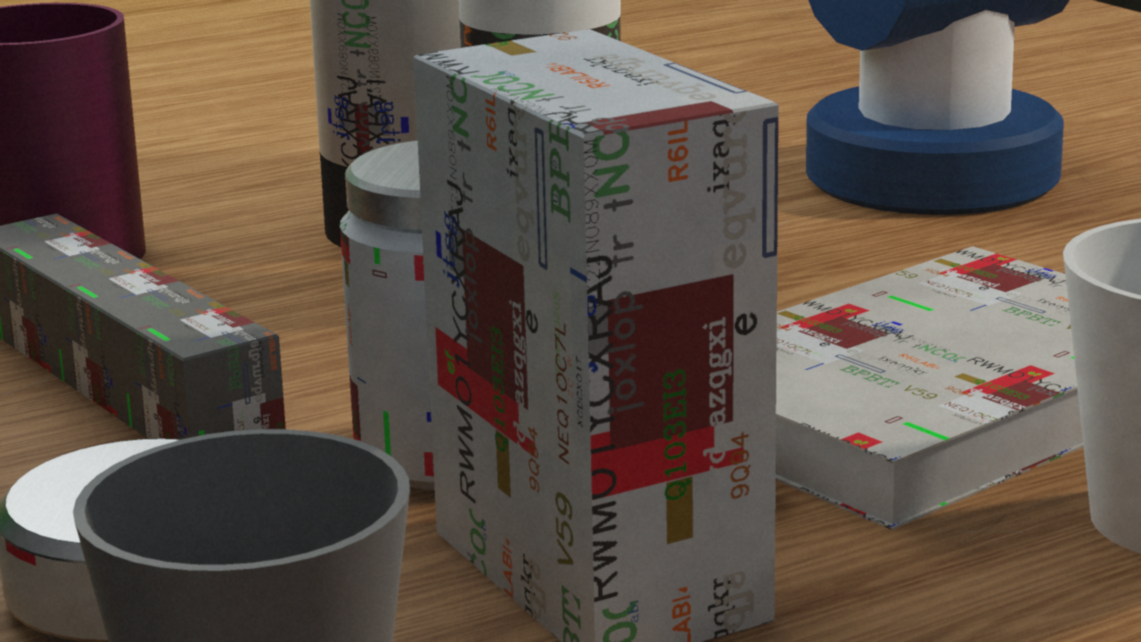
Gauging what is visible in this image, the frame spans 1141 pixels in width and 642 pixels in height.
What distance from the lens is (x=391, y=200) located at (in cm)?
74.3

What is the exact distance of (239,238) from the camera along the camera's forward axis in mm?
1047

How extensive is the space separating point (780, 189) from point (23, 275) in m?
0.383

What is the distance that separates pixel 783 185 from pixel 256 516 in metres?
0.534

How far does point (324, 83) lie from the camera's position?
1.008 meters

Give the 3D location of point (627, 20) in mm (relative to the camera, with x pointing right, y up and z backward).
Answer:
(37, 193, -1450)

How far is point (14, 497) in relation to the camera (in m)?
0.698

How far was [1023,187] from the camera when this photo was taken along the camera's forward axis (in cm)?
105.7

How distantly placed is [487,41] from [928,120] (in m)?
0.254

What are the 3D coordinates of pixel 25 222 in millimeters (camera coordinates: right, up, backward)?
(-226, 41, -936)

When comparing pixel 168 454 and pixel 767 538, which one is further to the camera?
pixel 767 538

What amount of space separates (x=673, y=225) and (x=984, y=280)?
0.304m

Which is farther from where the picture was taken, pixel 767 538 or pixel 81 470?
pixel 81 470

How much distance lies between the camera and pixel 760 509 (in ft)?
2.191

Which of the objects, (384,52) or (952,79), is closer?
(384,52)

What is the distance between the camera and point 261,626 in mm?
547

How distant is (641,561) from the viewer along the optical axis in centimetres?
65.2
